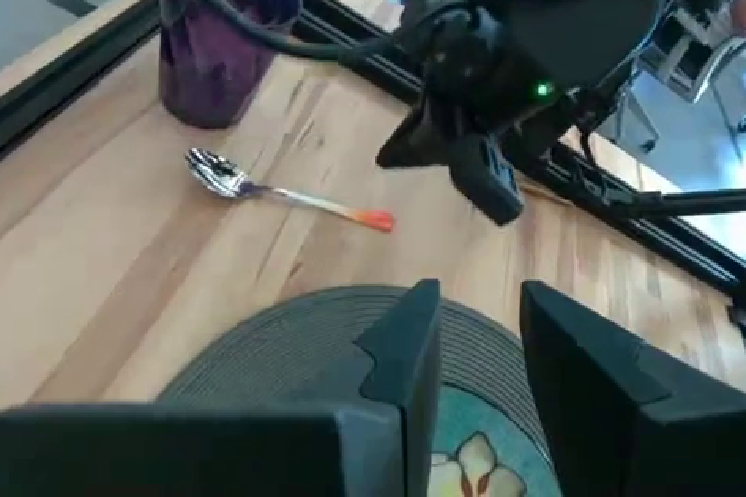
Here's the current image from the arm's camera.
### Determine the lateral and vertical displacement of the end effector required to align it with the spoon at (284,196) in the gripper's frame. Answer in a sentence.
In the end effector's frame, pointing the fingers straight at the spoon at (284,196) calls for a shift of 13.5 centimeters left and 6.7 centimeters down.

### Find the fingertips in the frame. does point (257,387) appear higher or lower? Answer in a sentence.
In the frame, point (257,387) appears lower than the fingertips.

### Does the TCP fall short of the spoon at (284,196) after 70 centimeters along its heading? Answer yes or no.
No.

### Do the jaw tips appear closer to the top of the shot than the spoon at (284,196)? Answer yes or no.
No.

